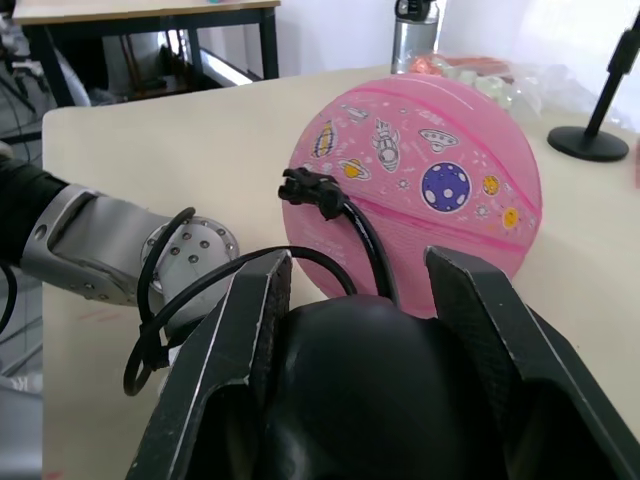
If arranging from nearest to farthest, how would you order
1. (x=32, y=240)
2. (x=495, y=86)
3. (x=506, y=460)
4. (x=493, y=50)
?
(x=506, y=460) → (x=32, y=240) → (x=495, y=86) → (x=493, y=50)

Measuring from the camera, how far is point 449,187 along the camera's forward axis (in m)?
0.208

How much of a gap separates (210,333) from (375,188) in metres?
0.157

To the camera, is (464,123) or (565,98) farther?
(565,98)

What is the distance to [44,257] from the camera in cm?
20.6

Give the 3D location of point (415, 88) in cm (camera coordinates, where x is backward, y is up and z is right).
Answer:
(-22.6, 8.8, 5.4)

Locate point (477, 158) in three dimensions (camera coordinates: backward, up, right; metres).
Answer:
(-0.211, 0.044, 0.084)

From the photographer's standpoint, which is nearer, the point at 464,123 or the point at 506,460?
the point at 506,460

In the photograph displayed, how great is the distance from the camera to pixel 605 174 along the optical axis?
1.617 ft

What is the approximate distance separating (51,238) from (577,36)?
81.9 cm

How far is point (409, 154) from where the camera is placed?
0.684 feet

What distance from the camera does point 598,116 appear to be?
1.744 ft

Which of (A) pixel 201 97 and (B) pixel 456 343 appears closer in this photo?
(B) pixel 456 343

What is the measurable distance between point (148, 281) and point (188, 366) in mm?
169

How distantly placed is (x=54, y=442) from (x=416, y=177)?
0.257 meters

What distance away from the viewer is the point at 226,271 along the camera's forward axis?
0.198 meters

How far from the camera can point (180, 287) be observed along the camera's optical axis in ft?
0.712

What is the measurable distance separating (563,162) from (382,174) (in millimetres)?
431

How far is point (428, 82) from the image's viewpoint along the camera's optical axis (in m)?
0.231

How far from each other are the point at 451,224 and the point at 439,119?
5.8 centimetres

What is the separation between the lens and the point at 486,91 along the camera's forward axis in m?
0.614

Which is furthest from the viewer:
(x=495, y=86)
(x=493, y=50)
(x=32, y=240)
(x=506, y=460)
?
(x=493, y=50)

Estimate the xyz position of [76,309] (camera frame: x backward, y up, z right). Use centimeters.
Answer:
(-30.4, -5.5, -19.3)
